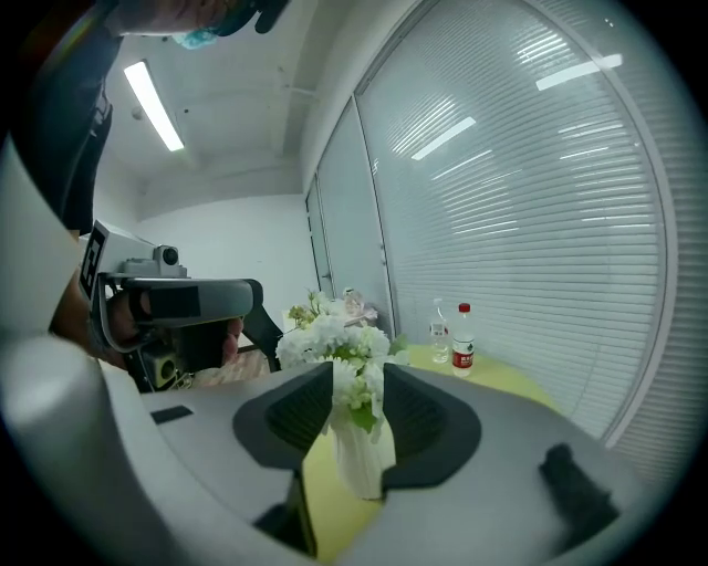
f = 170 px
<question>Compute the depth of the point at 448,181 in camera coordinates.
[1] 0.28 m
[2] 0.54 m</question>
<answer>2</answer>
<question>How much further from the lens than the point at 397,210 is the point at 368,211?
[1] 0.21 m
[2] 0.45 m</question>
<answer>1</answer>
<question>What's the spatial distance between the point at 448,181 and the point at 260,212?
[1] 2.90 m
[2] 6.03 m</question>
<answer>1</answer>
<question>How far is the point at 260,212 from where the picture was taken?
[1] 1.25 m
[2] 2.50 m</question>
<answer>2</answer>
<question>Estimate depth: the point at 308,143.
[1] 0.46 m
[2] 4.31 m
[3] 2.04 m
[4] 0.97 m</question>
<answer>3</answer>
<question>What distance separates the point at 397,210 from the point at 267,179?
[1] 2.86 m
[2] 4.01 m
[3] 7.90 m
[4] 5.63 m</question>
<answer>1</answer>
<question>Where along the depth axis is the point at 267,179, counting from the camera?
[1] 2.50 m
[2] 1.39 m
[3] 0.77 m</question>
<answer>1</answer>
